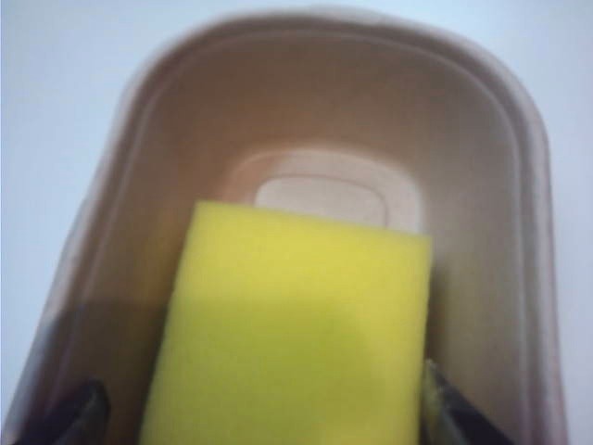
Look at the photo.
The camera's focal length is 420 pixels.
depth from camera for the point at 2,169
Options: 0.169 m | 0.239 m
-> 0.169 m
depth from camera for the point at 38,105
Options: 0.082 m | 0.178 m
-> 0.178 m
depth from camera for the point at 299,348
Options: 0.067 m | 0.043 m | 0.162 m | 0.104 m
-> 0.104 m
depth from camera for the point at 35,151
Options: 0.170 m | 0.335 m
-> 0.170 m
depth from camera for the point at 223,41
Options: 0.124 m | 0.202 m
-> 0.124 m
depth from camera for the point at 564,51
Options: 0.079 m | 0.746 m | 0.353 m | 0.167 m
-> 0.167 m
